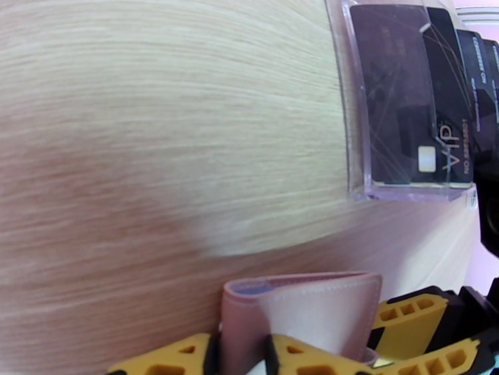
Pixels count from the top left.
Teleop check — nudging the hand 3.8cm forward, would it still be short of the dark VIP card located at (420, 108)?
[1] Yes [2] No
[1] Yes

Tell me how to nudge the arm so it's aiming right at the dark VIP card located at (420, 108).
[1] right: 8cm and down: 8cm [2] left: 8cm and up: 8cm [3] left: 8cm and down: 8cm [4] right: 8cm and up: 8cm
[4] right: 8cm and up: 8cm

